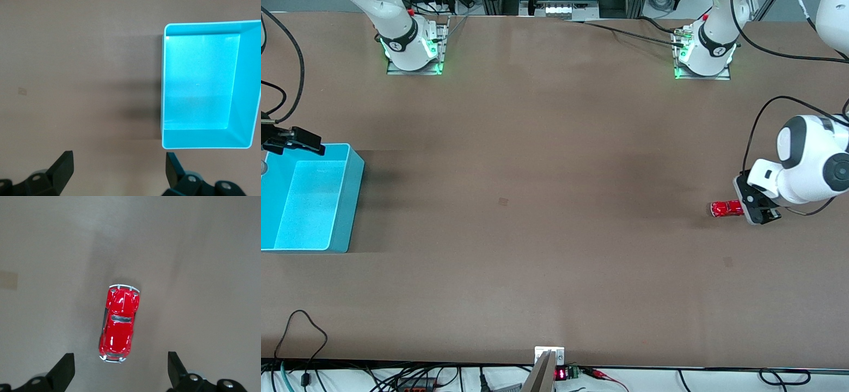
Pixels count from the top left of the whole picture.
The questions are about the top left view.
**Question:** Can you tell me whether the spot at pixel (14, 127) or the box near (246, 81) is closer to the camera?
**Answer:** The box near (246, 81)

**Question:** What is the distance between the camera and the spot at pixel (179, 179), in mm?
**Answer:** 112 millimetres

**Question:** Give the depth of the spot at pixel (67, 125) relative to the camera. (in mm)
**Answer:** 542 millimetres

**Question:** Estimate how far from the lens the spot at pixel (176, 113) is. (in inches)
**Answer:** 20.2 inches

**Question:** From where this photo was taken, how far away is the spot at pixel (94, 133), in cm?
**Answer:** 54.5 centimetres

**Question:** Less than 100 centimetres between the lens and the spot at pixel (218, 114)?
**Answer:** Yep

